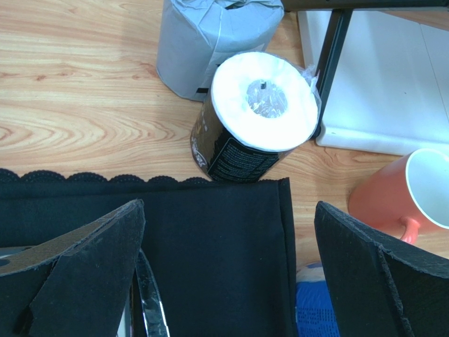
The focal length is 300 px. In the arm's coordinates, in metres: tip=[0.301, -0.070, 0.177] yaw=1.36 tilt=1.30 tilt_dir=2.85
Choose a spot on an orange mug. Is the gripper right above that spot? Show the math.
Orange mug: at (412, 199)
Where the gripper would land: (181, 254)
Offset right in the picture ≈ 0.199 m
Offset up in the picture ≈ 0.048 m
Picture right, in the arm's axes = (cos(yaw), sin(yaw)) = (cos(1.36), sin(1.36)) = (0.209, 0.978)
Picture up, in the arm's axes = (-sin(yaw), cos(yaw)) = (-0.978, 0.209)
Move = offset right · picture right + offset up · picture up = 0.199 · (0.209, 0.978) + 0.048 · (-0.978, 0.209) = (-0.005, 0.205) m
New position = tip + move = (0.301, -0.070) + (-0.005, 0.205) = (0.296, 0.135) m
Distance to move = √((-0.005)² + 0.205²) = 0.205 m
Lined up (within 0.02 m)? 0.205 ≥ 0.02, so no
